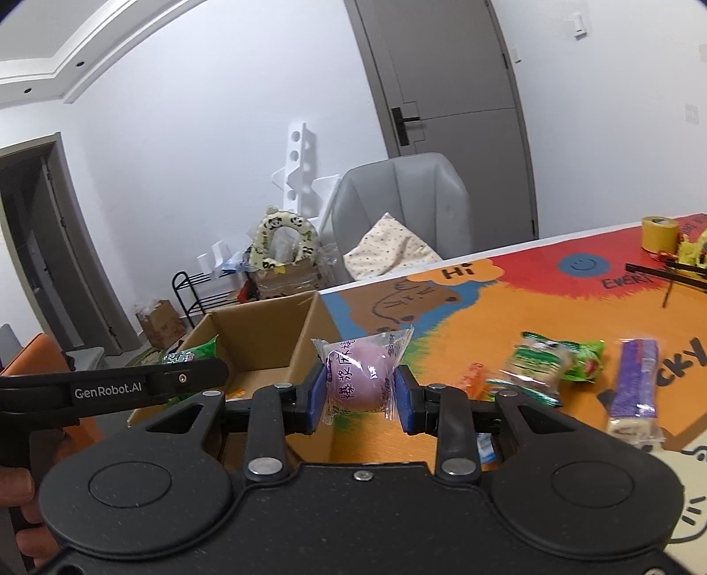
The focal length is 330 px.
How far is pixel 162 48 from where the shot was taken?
60.27 inches

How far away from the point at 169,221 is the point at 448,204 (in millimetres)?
2016

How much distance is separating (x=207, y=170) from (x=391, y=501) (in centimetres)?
231.9

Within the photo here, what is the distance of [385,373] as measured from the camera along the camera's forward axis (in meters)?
0.14

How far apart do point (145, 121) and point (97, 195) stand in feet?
2.62

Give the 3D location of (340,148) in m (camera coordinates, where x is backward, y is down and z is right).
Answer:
(-1.865, -0.869, -0.127)

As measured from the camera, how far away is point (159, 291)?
2.37 m

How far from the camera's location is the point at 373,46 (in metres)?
1.56

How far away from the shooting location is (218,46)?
5.132 feet

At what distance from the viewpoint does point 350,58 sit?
161.1cm

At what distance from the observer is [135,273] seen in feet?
7.57

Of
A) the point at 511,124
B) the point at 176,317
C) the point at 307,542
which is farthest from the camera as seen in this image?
the point at 176,317

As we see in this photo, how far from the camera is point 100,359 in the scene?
1218mm

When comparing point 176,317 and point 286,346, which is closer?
point 286,346

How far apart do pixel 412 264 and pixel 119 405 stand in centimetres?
104.1

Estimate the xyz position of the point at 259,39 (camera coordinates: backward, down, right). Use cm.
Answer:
(-155.3, -159.0, -64.1)

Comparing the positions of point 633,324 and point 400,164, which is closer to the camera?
point 633,324

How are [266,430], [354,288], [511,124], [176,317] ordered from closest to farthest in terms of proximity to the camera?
[266,430], [354,288], [511,124], [176,317]

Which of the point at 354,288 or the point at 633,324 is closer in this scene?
the point at 633,324

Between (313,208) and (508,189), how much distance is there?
124.3 cm

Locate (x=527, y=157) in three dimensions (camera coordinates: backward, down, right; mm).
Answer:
(-1776, -850, 1049)

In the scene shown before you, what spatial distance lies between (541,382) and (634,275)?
1.094ft

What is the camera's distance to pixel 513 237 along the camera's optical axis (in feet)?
6.69
